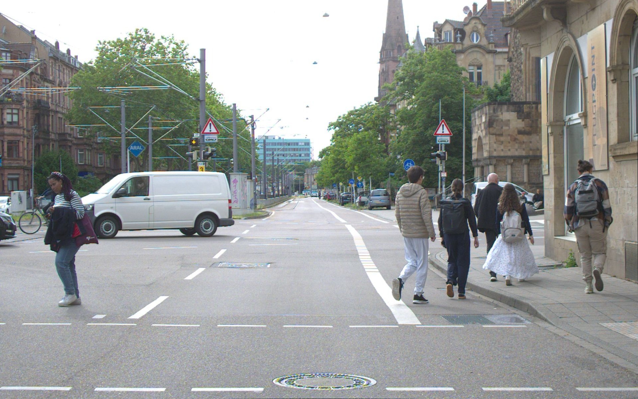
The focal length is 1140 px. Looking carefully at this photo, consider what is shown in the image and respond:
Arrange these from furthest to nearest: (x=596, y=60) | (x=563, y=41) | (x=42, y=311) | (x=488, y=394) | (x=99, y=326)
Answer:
1. (x=563, y=41)
2. (x=596, y=60)
3. (x=42, y=311)
4. (x=99, y=326)
5. (x=488, y=394)

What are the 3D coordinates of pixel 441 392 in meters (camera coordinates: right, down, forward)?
(0.89, 1.40, 8.16)

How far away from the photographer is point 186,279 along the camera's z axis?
18581 millimetres

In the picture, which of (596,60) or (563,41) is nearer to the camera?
(596,60)

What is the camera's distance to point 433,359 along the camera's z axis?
32.4 feet

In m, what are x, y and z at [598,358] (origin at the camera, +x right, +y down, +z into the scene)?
(2.46, 1.41, 9.94)

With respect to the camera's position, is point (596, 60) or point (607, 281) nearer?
point (607, 281)

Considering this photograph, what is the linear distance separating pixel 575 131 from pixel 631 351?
11.1m

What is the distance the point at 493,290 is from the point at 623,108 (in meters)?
3.30

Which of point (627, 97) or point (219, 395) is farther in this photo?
point (627, 97)

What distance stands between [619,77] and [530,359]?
8252 mm

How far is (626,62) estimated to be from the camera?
16.6 meters

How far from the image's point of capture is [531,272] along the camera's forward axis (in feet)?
56.2

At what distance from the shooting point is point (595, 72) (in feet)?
60.9

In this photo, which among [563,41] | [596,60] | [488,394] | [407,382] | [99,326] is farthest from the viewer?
[563,41]

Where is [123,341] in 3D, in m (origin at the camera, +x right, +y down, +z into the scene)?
(-1.86, 1.39, 10.94)

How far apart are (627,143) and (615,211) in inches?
97.5

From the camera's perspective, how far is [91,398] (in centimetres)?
793

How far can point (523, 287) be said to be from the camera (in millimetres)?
16820

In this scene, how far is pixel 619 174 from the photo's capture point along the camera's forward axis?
17160 millimetres

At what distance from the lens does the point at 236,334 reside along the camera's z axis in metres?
11.6

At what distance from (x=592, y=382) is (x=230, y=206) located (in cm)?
2591

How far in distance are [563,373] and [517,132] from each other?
63.9 metres
